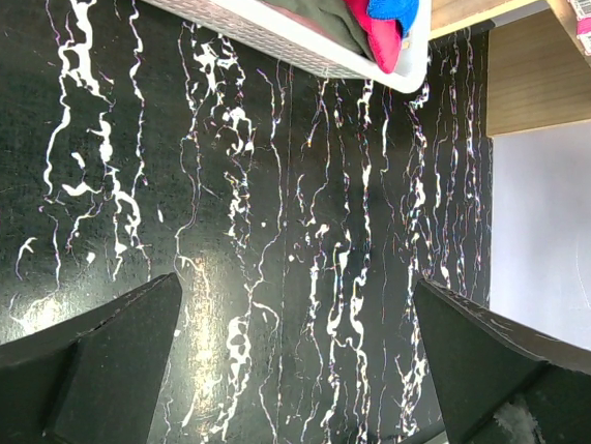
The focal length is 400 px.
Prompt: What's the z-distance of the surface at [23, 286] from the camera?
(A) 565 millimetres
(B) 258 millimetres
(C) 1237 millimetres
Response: B

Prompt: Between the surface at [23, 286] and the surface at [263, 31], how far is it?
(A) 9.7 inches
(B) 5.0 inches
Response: A

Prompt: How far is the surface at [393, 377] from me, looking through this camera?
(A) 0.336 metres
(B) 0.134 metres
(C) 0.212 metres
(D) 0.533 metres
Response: D

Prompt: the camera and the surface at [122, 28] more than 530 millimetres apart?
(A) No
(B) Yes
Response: A

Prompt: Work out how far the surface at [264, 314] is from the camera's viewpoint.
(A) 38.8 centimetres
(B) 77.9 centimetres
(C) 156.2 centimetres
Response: A

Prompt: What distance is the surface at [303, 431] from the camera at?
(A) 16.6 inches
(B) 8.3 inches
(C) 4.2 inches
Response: A

